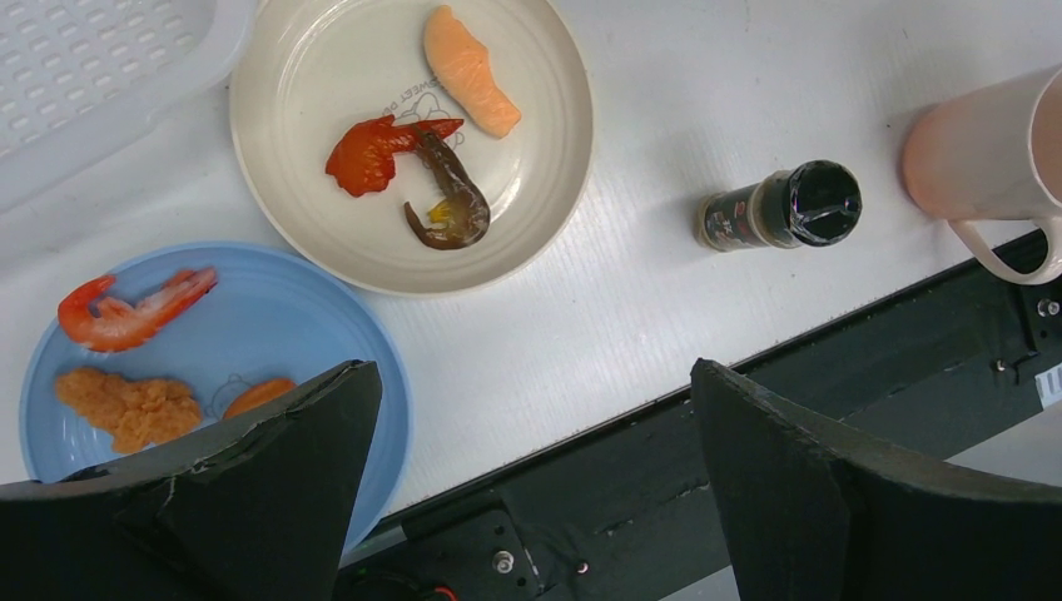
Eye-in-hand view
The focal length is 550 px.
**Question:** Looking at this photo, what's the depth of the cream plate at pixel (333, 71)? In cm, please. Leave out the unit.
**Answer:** 30.8

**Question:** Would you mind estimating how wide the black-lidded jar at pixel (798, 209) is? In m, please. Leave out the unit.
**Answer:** 0.037

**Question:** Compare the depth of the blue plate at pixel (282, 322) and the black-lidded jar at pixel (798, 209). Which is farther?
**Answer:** blue plate

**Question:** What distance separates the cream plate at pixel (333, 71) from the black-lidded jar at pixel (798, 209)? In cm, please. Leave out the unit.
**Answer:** 26.0

